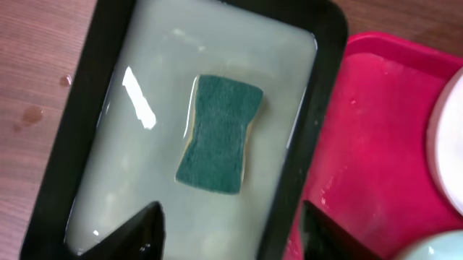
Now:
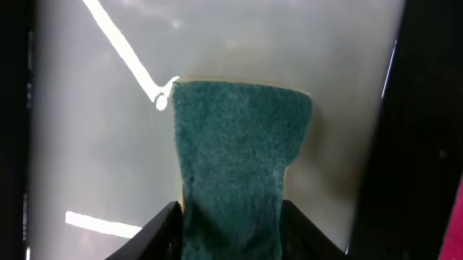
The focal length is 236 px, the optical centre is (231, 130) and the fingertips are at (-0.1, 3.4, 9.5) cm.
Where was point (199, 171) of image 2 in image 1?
[203, 120]
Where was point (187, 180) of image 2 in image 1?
[196, 125]
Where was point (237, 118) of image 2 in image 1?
[227, 94]
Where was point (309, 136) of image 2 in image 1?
[260, 110]
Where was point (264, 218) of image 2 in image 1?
[233, 148]
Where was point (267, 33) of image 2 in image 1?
[246, 56]
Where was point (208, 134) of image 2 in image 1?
[212, 100]
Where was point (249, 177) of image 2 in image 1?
[229, 124]
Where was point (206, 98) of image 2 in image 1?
[214, 84]
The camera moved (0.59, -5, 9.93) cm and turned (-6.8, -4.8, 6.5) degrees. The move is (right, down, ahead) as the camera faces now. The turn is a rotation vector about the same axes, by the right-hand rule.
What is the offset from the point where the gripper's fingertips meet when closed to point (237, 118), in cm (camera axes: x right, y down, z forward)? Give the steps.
Match in image 1: (227, 94)
Lens distortion: small
Corrected for the turn = (227, 94) rotated by (6.8, 4.8, -6.5) degrees = (241, 64)
Shift in y = 64 - 118 = -54 px
Pixels from centre = 64 - 130 = -66 px
Depth = (focal length * move down - pixels from centre * move ahead) / shift = (236 * (-5) - (-66) * 9.93) / (-54) = (-1180 - (-655.38)) / (-54) = -524.62 / (-54) = 9.7 cm
Right of the camera = (x - centre x) * depth / focal length = (237 - 231) * 9.7 / 236 = 0.2 cm
Down from the camera = (y - centre y) * depth / focal length = (118 - 130) * 9.7 / 236 = -0.5 cm
Offset = (right, down, depth) - fingertips = (0.2, -0.5, 9.7) - (-0.1, 3.4, 9.5) = (0.3, -3.9, 0.2) cm
Between the fingers? no
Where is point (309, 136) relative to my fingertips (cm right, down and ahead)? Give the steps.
Match in image 1: (260, 110)
Lens distortion: small
Corrected for the turn = (260, 110) rotated by (6.8, 4.8, -6.5) degrees = (277, 77)
Shift in y = 77 - 136 = -59 px
Pixels from centre = 77 - 130 = -53 px
Depth = (focal length * move down - pixels from centre * move ahead) / shift = (236 * (-5) - (-53) * 9.93) / (-59) = (-1180 - (-526.29)) / (-59) = -653.71 / (-59) = 11.1 cm
Right of the camera = (x - centre x) * depth / focal length = (309 - 231) * 11.1 / 236 = 3.7 cm
Down from the camera = (y - centre y) * depth / focal length = (136 - 130) * 11.1 / 236 = 0.3 cm
Offset = (right, down, depth) - fingertips = (3.7, 0.3, 11.1) - (-0.1, 3.4, 9.5) = (3.8, -3.1, 1.6) cm
Between the fingers? no
